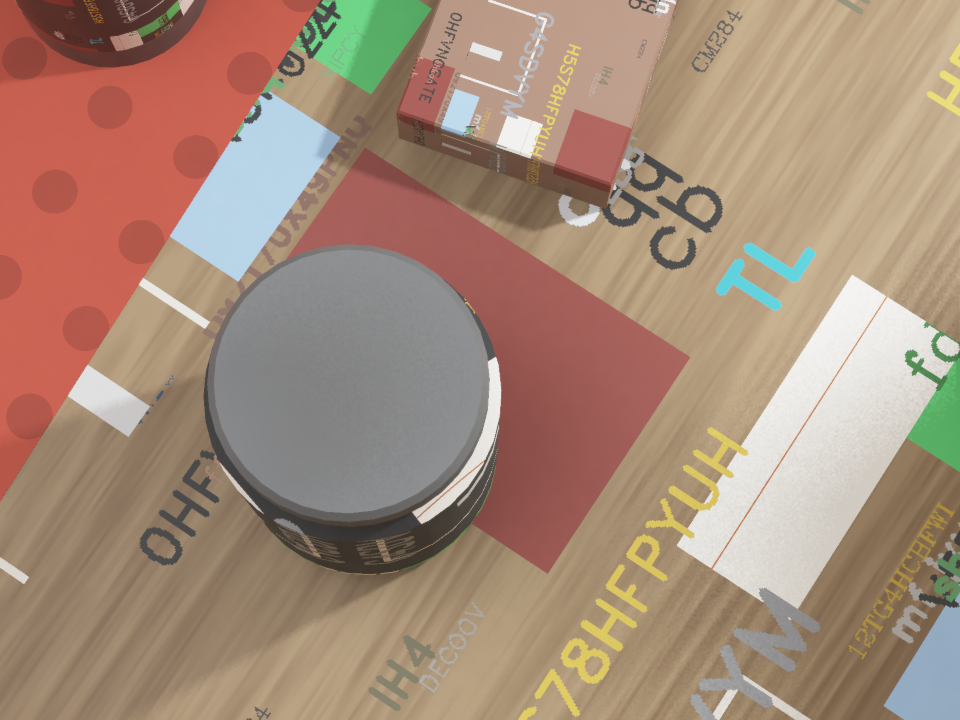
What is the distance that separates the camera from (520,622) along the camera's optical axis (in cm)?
65.9

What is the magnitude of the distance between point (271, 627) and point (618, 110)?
19.6 cm

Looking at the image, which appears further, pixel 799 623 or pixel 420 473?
pixel 799 623

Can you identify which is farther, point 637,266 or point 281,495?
point 637,266

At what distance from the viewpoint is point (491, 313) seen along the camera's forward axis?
2.228 feet

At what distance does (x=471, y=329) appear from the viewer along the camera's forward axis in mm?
558

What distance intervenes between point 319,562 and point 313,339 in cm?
10.9

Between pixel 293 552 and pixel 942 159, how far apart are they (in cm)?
24.8

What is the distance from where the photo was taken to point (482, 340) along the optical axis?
22.02 inches

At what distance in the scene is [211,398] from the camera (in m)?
0.555

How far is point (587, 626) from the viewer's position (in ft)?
2.162

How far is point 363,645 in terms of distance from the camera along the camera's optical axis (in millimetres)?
658

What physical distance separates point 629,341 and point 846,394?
7.2cm

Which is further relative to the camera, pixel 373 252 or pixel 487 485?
pixel 487 485

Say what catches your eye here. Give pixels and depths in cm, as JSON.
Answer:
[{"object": "jar", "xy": [356, 407], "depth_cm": 55.4}]

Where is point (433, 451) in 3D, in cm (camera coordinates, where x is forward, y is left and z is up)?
(55.1, 1.2, -2.4)

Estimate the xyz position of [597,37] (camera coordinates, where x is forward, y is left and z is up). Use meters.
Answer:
(0.668, -0.037, 0.103)

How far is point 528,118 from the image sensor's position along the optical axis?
0.662 meters
